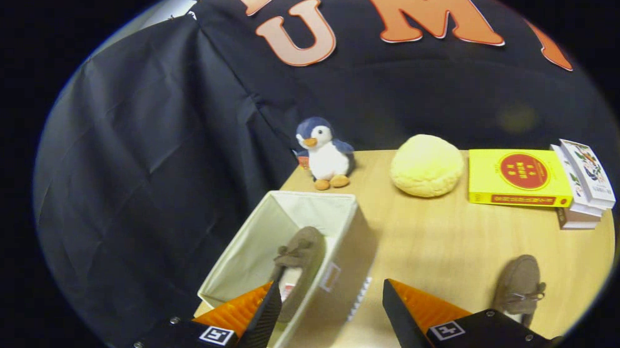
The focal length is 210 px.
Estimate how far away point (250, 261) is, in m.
0.364
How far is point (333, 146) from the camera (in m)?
0.561
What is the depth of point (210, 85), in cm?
70.0
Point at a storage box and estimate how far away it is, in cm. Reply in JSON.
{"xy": [289, 210], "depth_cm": 43.2}
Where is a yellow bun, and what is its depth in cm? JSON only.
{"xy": [428, 160], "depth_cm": 39.8}
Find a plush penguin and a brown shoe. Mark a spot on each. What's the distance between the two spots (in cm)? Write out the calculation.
Plush penguin: pixel (331, 159), depth ~ 57.4 cm
Brown shoe: pixel (301, 254), depth ~ 40.4 cm
Offset across the image ~ 26.9 cm
Depth offset = 57.4 - 40.4 = 17.0 cm
Total distance = sqrt(offset across the image**2 + depth offset**2) = sqrt(26.9**2 + 17.0**2) = 31.8 cm
